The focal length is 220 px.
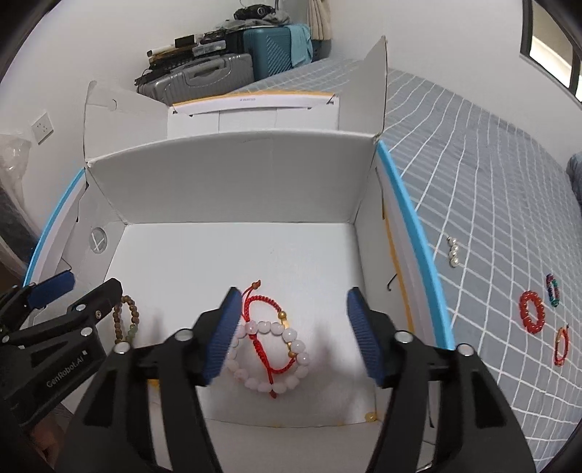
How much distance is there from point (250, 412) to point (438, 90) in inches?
45.42

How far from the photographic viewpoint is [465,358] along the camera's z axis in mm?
54

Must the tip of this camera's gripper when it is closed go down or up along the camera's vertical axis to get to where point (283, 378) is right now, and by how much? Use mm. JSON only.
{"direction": "down", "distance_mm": 85}

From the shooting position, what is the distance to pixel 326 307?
0.677 ft

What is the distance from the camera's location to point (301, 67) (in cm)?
79.4

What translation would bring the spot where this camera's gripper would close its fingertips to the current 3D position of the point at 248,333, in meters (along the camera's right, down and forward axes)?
(-0.045, 0.051, 0.058)

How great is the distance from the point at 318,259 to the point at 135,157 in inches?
8.94

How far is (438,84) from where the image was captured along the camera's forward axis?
0.706 metres

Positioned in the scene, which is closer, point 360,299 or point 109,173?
point 360,299

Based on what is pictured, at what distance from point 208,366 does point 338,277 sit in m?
0.177

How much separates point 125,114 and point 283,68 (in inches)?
33.52

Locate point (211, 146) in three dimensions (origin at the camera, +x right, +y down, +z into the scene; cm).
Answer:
(-7.8, -8.2, 18.1)

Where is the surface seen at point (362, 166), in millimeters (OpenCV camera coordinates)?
(62, -67, 199)

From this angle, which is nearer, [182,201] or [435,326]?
[435,326]

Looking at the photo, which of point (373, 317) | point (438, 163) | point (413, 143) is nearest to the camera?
point (373, 317)

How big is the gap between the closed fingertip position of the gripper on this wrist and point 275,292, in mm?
91

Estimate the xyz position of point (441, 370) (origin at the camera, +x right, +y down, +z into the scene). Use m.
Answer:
(0.052, 0.048, 0.058)

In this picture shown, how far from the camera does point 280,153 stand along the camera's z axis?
0.190 m

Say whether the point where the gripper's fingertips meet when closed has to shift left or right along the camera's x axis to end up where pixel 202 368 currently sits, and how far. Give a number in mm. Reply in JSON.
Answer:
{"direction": "left", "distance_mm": 32}

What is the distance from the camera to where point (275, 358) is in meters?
0.176

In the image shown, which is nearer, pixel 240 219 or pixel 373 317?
pixel 373 317

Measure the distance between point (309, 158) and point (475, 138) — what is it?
721mm

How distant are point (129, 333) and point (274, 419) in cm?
17.2

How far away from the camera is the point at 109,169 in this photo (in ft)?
0.599

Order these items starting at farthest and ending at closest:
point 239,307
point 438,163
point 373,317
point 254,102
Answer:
point 438,163 → point 254,102 → point 239,307 → point 373,317

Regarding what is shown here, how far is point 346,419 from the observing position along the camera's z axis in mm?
142

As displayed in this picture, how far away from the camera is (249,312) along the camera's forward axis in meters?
0.203
